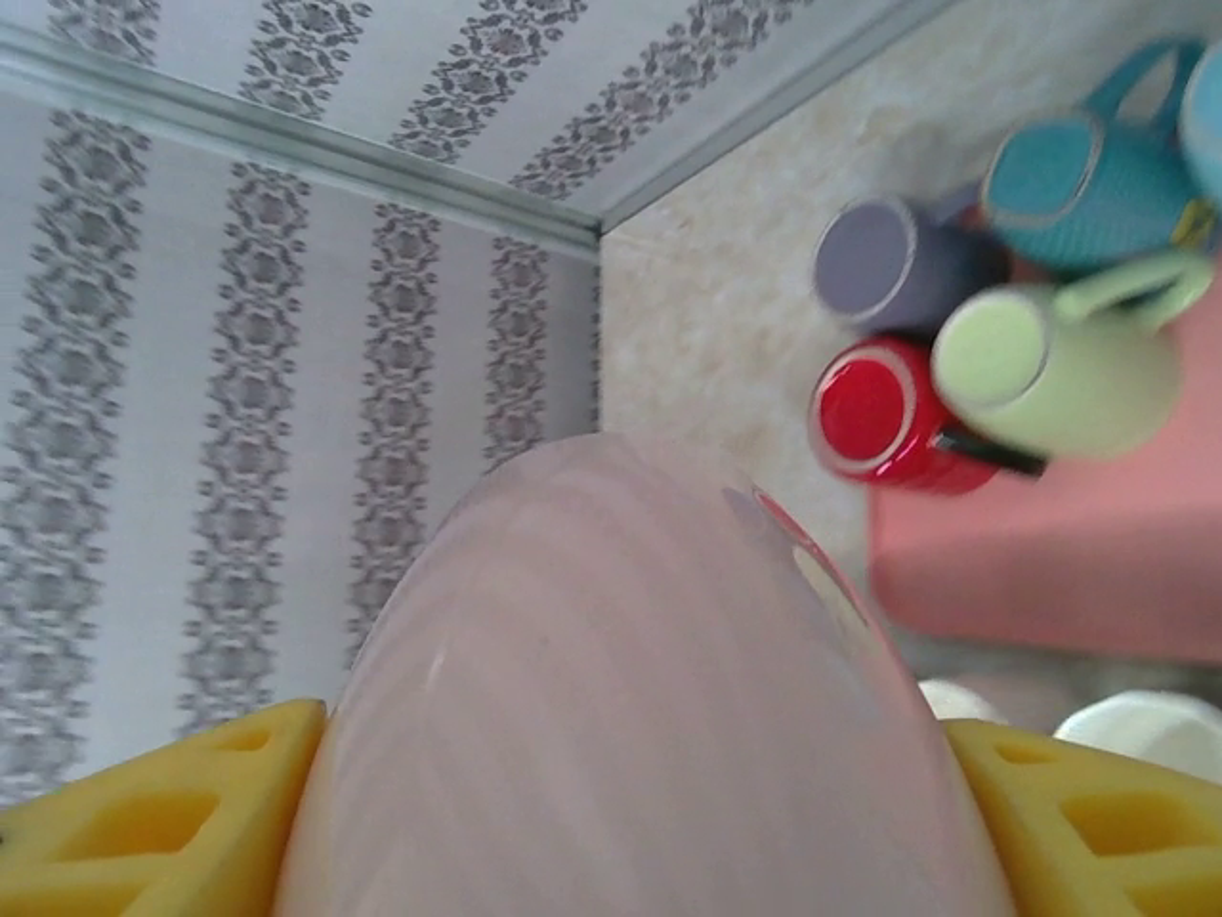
width across the pale green mug @ [1054, 371] (mm) ... 116
the red mug @ [881, 428] z distance from camera (mm) ... 411
more remote of the pink tray @ [1096, 558] and the pale green mug @ [1054, 371] ... pink tray
